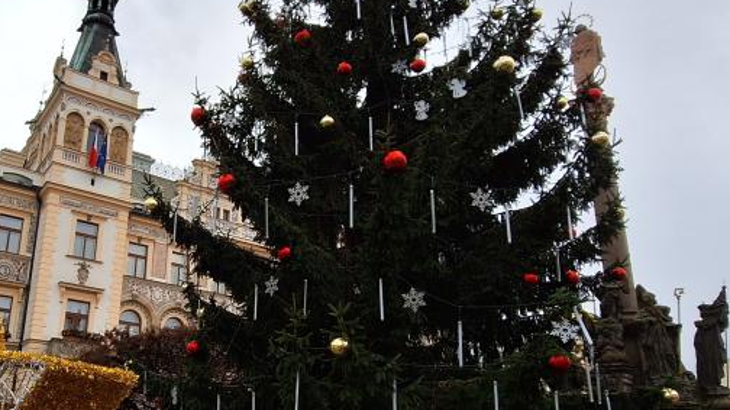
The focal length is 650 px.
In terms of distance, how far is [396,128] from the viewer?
8.75 m

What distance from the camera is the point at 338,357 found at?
5.99 metres

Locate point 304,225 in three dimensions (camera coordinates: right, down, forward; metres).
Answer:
(-0.79, 0.25, 8.29)

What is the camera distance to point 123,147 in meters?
28.9

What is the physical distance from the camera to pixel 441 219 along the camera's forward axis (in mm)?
7572

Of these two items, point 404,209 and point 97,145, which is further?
point 97,145

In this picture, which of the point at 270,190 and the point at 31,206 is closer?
the point at 270,190

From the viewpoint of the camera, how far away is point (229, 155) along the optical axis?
8366 millimetres

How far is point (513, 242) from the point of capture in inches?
302

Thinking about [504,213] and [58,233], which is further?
[58,233]

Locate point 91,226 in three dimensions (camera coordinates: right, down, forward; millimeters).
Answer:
(-12102, 973, 27128)

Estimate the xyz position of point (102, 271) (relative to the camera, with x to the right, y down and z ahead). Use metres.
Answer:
(-11.39, 2.92, 26.62)

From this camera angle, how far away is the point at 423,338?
29.6 ft

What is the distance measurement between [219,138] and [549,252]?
4.24m

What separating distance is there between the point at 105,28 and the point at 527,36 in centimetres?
2837

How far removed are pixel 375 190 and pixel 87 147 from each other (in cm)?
2415

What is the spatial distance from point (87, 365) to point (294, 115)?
523 cm

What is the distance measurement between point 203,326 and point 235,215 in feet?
93.2

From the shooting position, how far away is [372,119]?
9109 millimetres

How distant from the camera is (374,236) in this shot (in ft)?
22.8

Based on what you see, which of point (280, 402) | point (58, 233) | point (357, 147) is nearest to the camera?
point (280, 402)

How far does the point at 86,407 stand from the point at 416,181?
3.97 m

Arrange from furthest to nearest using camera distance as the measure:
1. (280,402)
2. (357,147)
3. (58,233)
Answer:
(58,233)
(357,147)
(280,402)
